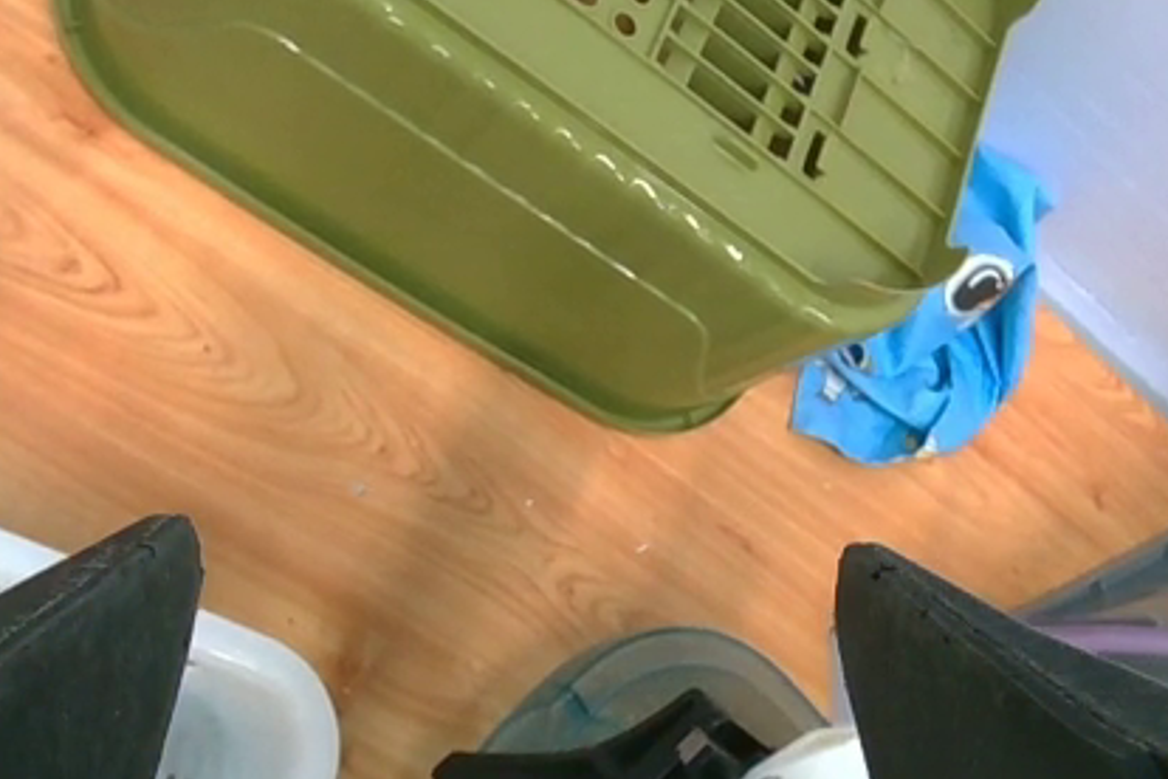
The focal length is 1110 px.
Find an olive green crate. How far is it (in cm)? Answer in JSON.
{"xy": [528, 43], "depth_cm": 37.2}
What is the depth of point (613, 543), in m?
0.532
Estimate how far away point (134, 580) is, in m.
0.126
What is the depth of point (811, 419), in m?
0.598
